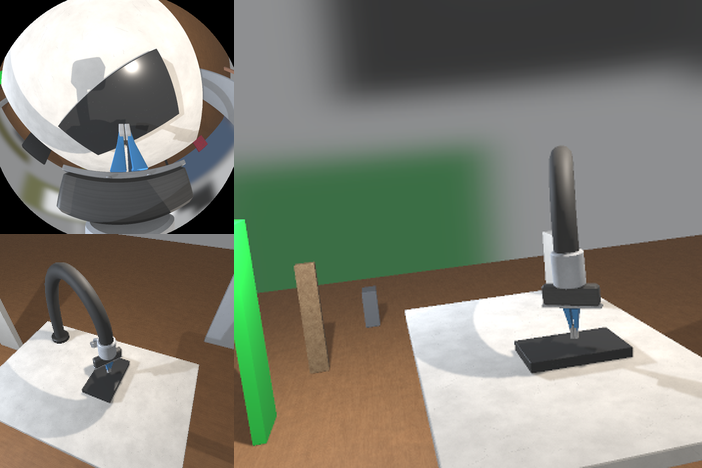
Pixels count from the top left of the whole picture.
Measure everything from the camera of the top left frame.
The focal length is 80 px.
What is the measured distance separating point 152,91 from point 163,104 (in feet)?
0.103

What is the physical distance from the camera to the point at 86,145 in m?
0.166

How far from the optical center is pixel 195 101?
0.431ft

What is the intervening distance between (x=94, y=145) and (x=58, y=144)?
0.161 meters

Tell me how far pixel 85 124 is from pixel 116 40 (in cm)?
14.5

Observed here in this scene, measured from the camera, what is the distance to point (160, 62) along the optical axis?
0.078 m

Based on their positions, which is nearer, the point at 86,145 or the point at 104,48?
the point at 104,48

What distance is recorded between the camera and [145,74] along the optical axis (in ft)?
0.292

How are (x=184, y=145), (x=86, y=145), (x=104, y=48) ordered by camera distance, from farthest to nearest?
(x=184, y=145), (x=86, y=145), (x=104, y=48)

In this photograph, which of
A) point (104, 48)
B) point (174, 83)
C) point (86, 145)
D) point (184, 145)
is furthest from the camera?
point (184, 145)

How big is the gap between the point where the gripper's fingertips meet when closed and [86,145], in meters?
0.106

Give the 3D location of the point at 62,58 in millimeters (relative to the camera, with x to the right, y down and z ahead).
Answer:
(-90, -97, 83)

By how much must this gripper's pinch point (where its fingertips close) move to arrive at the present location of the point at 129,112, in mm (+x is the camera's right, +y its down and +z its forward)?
(9, -21, 4)

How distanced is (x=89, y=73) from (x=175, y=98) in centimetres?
14.6

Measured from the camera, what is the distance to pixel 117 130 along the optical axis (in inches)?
5.57

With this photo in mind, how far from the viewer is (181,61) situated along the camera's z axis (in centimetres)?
8.7

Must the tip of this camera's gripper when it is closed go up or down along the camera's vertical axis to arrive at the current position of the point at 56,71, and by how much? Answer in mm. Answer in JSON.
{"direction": "up", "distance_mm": 95}

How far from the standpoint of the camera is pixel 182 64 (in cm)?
9.0

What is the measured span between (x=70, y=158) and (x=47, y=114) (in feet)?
0.717

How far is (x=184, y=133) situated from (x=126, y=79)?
266 mm

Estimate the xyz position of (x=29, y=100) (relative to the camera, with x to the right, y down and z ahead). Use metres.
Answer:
(-0.231, -0.045, 0.113)

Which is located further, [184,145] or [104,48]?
[184,145]

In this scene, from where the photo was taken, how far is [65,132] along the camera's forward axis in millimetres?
142

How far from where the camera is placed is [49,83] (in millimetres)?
104

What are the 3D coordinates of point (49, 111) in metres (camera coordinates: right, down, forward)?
(-0.159, -0.013, 0.137)

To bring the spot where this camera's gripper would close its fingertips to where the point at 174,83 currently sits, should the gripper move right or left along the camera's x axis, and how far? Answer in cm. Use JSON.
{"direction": "right", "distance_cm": 9.9}
